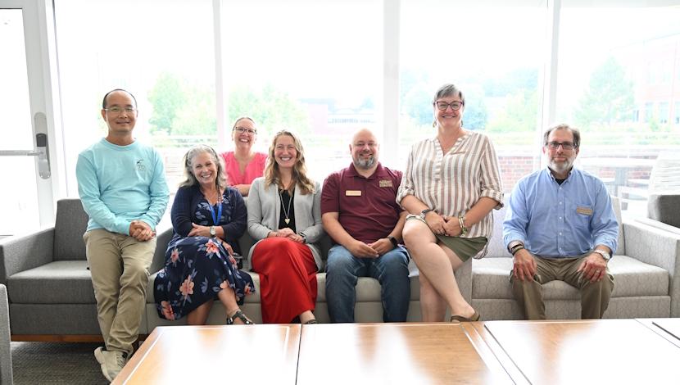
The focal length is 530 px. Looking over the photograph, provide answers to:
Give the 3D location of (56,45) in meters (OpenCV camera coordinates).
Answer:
(-2.34, -1.21, 4.35)

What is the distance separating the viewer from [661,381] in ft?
5.25

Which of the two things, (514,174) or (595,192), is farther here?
(514,174)

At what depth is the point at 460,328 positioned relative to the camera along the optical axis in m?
2.06

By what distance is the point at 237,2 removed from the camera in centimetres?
430

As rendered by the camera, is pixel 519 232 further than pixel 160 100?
No

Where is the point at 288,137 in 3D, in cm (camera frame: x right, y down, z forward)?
(-32, -35, 329)

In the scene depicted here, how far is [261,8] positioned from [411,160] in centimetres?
203

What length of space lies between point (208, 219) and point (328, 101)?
1703 mm

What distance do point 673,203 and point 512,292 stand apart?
4.83 feet

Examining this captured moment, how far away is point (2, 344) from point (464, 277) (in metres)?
2.21

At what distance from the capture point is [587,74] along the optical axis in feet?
14.4

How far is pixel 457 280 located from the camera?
2.94 meters

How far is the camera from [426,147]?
319 centimetres

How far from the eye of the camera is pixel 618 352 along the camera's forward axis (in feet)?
5.96

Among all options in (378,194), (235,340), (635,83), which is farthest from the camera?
(635,83)

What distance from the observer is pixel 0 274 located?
2.96 m

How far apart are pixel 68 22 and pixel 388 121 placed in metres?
2.83

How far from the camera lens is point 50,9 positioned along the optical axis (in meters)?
4.28

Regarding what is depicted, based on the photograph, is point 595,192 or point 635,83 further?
point 635,83

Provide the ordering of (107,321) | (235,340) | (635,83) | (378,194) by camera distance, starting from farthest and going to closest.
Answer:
(635,83) → (378,194) → (107,321) → (235,340)

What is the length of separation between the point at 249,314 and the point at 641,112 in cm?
364

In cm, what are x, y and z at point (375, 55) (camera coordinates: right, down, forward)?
(30, -115, 440)
